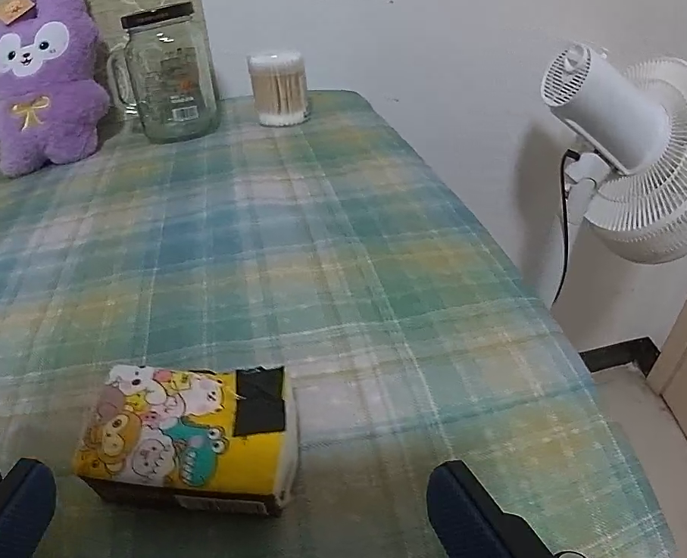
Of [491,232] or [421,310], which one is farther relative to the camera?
[491,232]

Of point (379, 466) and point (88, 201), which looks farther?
point (88, 201)

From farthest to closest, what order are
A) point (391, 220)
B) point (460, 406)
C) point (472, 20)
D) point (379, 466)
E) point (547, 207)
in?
point (547, 207) → point (472, 20) → point (391, 220) → point (460, 406) → point (379, 466)

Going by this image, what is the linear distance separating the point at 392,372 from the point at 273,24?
47.2cm

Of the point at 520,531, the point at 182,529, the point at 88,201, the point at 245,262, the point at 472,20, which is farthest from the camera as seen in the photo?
the point at 472,20

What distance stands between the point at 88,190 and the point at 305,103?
0.770 ft

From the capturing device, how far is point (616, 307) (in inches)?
39.25

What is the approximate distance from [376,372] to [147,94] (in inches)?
14.53

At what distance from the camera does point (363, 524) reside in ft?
0.48

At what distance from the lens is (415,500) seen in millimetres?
153

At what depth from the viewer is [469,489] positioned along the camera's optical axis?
0.10m

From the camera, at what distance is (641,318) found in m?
1.05

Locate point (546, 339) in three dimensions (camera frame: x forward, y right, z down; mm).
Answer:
(217, 103, 27)

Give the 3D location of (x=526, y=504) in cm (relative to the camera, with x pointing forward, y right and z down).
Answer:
(15.0, 7.2, 7.9)

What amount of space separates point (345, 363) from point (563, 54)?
50.9 cm

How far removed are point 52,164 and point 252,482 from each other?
46.4 centimetres

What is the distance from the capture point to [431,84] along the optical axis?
59.3 centimetres

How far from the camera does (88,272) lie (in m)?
0.27

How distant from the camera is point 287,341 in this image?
216mm

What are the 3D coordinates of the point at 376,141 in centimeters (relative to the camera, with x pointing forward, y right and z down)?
(41.6, 3.3, -12.5)

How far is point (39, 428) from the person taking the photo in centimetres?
16.9

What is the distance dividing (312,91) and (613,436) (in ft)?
1.70

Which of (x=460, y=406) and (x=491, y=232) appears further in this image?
(x=491, y=232)
